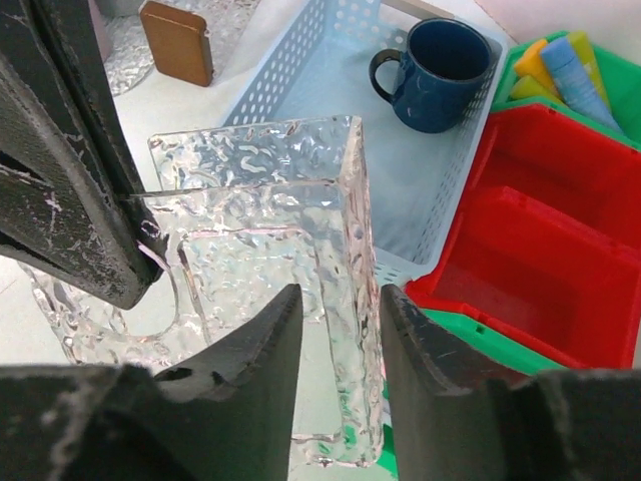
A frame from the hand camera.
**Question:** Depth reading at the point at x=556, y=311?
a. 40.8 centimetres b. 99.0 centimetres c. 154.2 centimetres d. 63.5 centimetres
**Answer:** a

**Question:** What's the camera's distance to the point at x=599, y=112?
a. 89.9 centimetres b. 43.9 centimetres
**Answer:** b

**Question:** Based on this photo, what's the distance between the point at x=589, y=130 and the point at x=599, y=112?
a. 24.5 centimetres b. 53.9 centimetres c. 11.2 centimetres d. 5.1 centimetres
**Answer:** d

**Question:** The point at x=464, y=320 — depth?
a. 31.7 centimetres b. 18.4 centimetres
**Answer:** a

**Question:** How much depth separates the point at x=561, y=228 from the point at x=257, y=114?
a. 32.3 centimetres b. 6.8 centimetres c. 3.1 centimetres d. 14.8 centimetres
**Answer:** b

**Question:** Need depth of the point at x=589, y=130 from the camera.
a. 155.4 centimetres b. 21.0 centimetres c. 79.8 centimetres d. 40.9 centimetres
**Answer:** d

